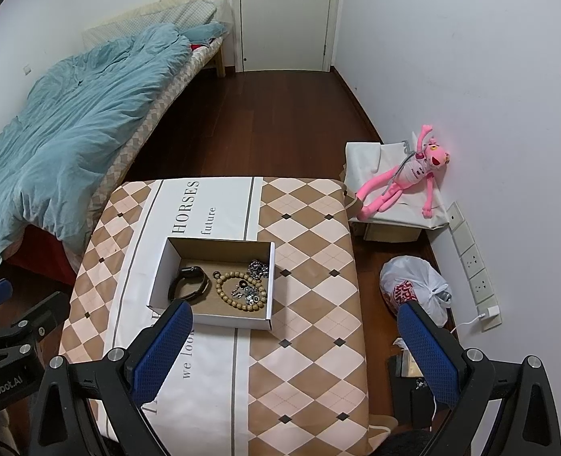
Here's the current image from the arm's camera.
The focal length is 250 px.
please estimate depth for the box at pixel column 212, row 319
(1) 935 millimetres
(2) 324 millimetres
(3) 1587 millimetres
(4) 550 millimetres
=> 2
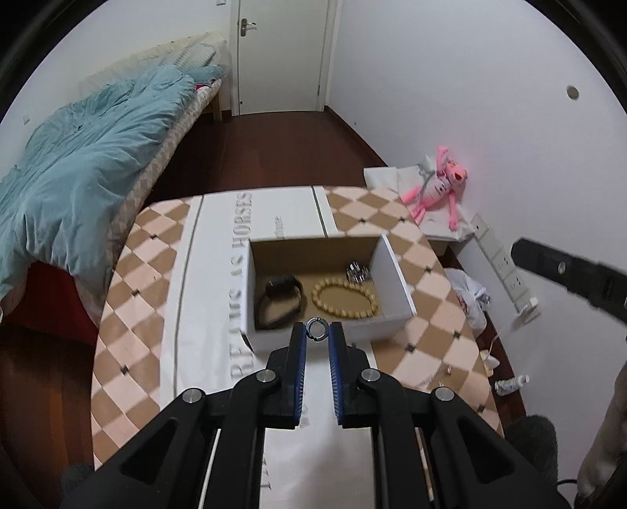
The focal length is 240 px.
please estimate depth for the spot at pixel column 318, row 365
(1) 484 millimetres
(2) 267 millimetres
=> 2
